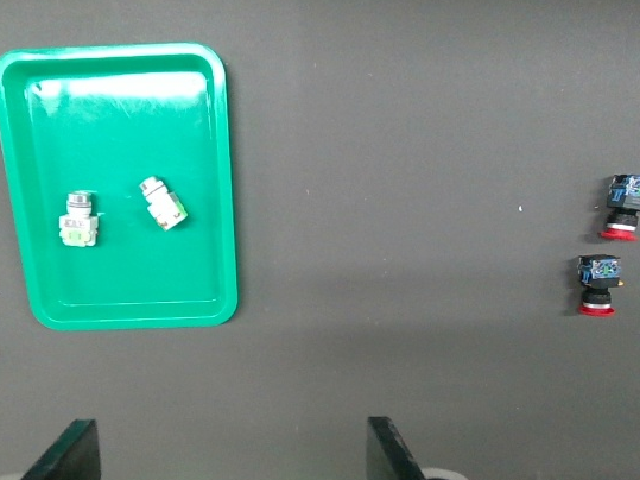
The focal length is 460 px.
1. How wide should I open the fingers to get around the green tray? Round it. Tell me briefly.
Probably around 26 cm.
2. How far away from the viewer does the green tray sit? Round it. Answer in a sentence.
The green tray sits about 55 cm away.
